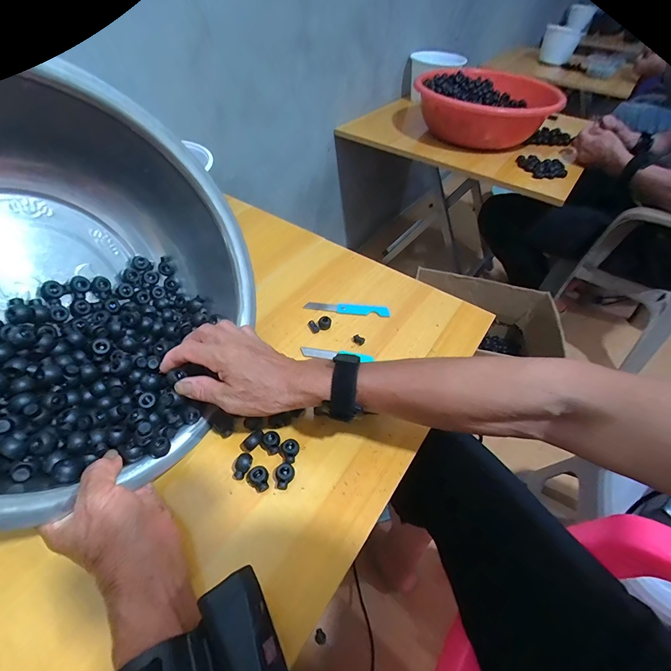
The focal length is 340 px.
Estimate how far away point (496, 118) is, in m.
0.861
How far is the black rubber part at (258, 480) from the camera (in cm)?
32.0
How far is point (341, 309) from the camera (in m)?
0.479
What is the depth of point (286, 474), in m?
0.317
